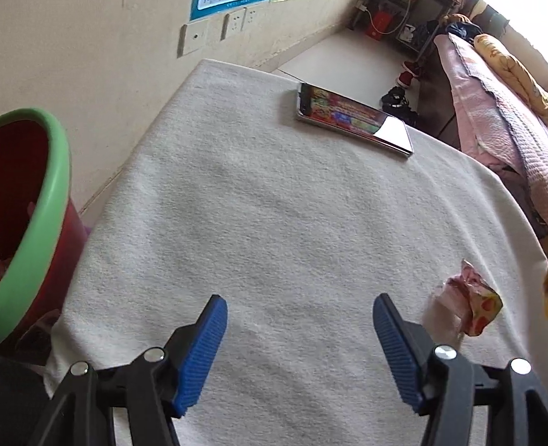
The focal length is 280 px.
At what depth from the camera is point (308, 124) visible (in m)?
0.300

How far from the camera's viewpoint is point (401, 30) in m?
1.773

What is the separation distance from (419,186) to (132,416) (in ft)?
1.118

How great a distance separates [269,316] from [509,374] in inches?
6.19

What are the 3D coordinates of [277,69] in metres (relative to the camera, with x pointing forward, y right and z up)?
(1.175, 0.002, 0.730)

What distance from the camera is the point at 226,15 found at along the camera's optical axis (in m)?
0.604

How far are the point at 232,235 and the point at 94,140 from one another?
48.0cm

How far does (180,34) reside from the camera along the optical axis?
515 millimetres

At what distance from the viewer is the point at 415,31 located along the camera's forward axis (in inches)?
67.67

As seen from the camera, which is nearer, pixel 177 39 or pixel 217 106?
pixel 217 106

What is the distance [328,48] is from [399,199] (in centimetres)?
160.3

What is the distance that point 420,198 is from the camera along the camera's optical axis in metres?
0.290

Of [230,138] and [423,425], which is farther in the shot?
[230,138]

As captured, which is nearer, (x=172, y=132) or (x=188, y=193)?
(x=188, y=193)

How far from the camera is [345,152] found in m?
0.290

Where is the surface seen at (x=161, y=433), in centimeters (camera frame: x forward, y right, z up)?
(4.6, -2.7, -4.7)

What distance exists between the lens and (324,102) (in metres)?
0.314
